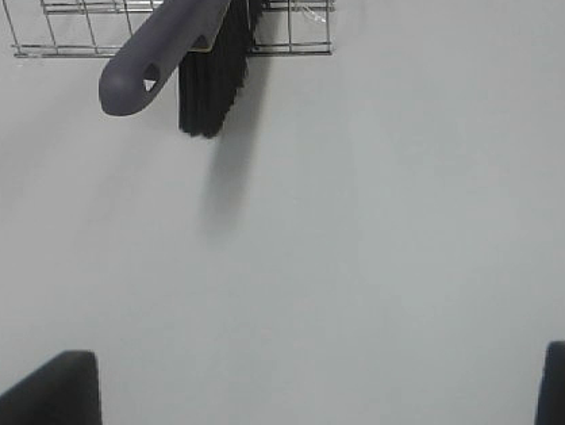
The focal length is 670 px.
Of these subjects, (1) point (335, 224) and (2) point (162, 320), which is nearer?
(2) point (162, 320)

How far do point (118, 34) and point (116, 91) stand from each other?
1.047ft

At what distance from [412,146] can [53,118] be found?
0.303 metres

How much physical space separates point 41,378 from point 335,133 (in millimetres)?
462

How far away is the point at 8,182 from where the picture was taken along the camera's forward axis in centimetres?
53.4

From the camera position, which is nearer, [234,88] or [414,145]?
[414,145]

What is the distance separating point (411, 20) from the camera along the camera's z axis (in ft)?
2.174

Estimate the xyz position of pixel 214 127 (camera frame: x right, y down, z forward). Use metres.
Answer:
(-0.056, -0.069, 0.558)

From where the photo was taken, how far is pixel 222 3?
537 millimetres

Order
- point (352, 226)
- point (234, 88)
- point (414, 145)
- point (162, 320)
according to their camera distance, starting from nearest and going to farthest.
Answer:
point (162, 320) < point (352, 226) < point (414, 145) < point (234, 88)

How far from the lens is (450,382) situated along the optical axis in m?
0.390

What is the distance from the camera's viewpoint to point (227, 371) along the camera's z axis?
0.405 metres

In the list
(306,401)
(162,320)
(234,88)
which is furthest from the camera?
(234,88)

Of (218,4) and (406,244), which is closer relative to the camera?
(406,244)

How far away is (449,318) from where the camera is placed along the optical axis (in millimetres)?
420

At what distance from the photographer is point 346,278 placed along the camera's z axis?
44.8cm

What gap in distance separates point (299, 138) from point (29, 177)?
0.695 feet

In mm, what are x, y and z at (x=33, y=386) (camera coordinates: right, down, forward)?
(-37, 26, 103)

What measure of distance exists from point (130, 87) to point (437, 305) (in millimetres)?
229

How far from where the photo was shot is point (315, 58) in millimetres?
627

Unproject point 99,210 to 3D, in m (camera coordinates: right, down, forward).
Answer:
(-0.134, -0.001, 0.506)

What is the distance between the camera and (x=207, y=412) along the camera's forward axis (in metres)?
0.389

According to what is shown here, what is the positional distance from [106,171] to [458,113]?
290 mm
